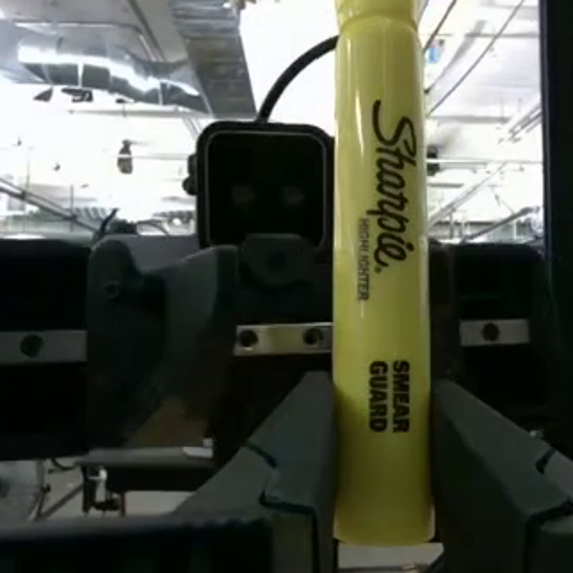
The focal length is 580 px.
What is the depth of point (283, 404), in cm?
9.2
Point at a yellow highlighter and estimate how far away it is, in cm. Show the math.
Pixel: (379, 244)
Opposite edges: (334, 261), (428, 260)
Size in pixels = √((428 − 334)² + (261 − 260)²) = 94 px
True size ≈ 1.7 cm
Distance = focal length × true size / size in pixels = 580 × 1.7 / 94 = 10.5 cm
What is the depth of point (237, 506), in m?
0.06
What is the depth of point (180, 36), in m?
3.12
